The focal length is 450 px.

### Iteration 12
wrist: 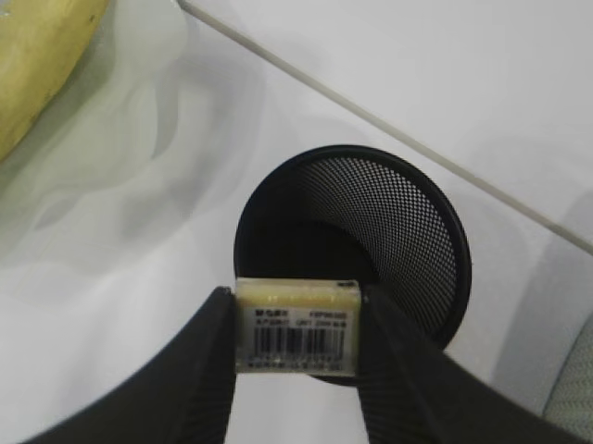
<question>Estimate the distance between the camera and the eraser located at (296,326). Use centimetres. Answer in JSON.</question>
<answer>{"estimate_cm": 11.3}</answer>
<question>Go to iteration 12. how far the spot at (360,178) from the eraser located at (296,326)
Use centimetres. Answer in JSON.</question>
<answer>{"estimate_cm": 9.0}</answer>
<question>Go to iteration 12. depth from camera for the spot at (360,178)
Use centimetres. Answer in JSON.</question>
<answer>{"estimate_cm": 18.9}</answer>

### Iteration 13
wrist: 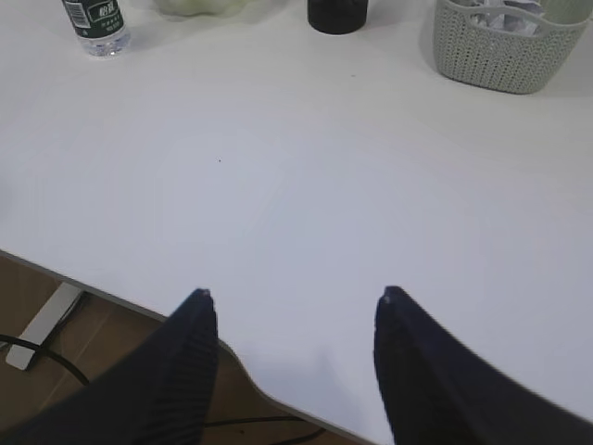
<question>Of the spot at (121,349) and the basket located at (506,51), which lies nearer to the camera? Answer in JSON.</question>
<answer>{"estimate": "basket located at (506,51)"}</answer>
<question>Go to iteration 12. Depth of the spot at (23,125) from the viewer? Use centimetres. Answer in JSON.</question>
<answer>{"estimate_cm": 24.7}</answer>
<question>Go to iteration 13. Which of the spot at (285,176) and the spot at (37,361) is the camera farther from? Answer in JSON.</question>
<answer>{"estimate": "spot at (37,361)"}</answer>
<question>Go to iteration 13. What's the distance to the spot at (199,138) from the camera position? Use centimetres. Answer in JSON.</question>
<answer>{"estimate_cm": 47.8}</answer>
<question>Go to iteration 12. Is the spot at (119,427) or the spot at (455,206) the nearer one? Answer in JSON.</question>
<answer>{"estimate": "spot at (119,427)"}</answer>
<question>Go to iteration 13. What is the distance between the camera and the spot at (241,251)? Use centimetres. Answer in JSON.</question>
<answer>{"estimate_cm": 38.8}</answer>
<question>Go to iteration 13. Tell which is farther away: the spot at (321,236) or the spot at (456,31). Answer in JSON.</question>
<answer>{"estimate": "spot at (456,31)"}</answer>
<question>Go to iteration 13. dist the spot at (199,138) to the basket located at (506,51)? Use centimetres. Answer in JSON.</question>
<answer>{"estimate_cm": 32.8}</answer>
